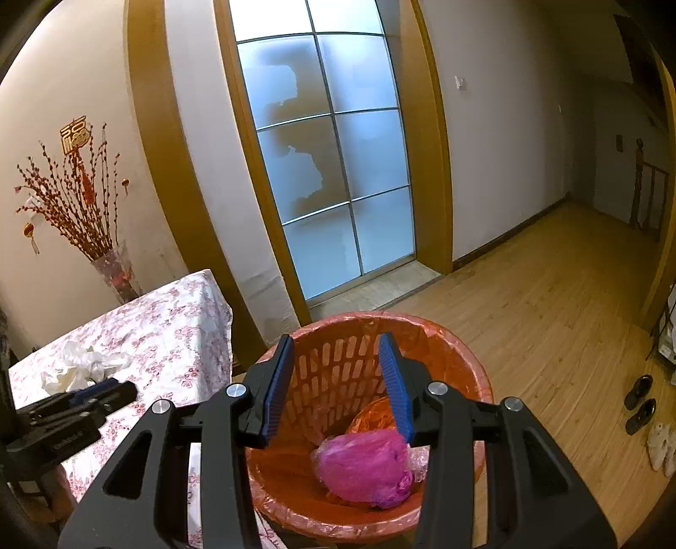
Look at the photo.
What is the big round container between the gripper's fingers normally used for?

Holding trash

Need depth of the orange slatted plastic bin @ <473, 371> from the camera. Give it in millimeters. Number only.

235

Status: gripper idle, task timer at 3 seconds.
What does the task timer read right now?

3 seconds

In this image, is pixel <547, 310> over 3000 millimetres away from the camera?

no

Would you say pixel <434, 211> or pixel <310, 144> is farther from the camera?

pixel <434, 211>

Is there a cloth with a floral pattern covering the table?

Yes, it is

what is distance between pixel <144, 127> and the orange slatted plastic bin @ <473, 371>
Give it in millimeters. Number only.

1108

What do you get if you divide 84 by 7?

Dividing 84 by 7 gives 12.

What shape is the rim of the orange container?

Round

